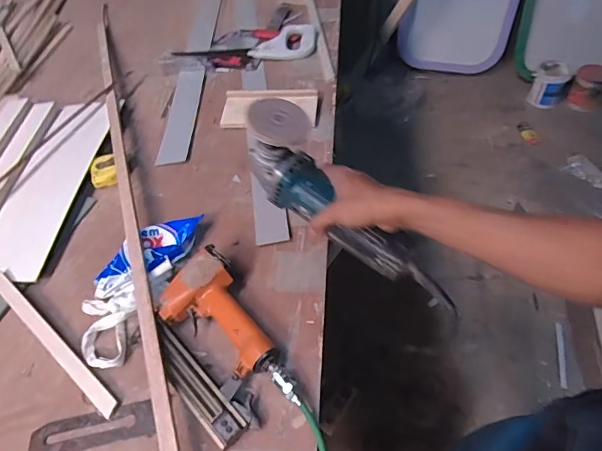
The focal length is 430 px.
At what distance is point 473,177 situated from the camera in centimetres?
186.6

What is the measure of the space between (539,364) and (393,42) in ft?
5.311

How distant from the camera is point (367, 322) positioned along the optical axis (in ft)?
4.837

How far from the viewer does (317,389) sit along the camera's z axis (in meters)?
0.555

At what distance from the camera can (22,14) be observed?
1.223 m

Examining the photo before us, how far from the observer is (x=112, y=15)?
4.220 feet

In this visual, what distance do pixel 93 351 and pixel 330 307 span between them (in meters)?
0.966

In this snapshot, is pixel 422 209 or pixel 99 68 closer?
pixel 422 209

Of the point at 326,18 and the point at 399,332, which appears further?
the point at 399,332

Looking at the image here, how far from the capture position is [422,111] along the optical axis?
211.1cm

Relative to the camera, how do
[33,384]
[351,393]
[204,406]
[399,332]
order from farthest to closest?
[399,332]
[351,393]
[33,384]
[204,406]

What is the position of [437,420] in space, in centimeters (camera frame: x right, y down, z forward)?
(41.7, 59.7, 130.8)

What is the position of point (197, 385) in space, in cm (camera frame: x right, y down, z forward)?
(-13.3, 20.6, 54.9)

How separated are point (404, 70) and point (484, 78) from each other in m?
0.433

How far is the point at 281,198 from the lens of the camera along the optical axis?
0.539 meters

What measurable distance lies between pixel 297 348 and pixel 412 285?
3.220ft

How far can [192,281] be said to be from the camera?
607mm

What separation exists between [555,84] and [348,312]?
5.022 ft

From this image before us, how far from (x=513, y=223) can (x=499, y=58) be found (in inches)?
88.15

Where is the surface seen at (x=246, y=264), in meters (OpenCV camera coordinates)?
(-0.088, 0.063, 0.694)

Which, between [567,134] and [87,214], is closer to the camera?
[87,214]

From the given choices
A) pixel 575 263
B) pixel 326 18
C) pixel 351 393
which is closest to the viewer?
pixel 575 263

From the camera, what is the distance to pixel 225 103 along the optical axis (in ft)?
3.004
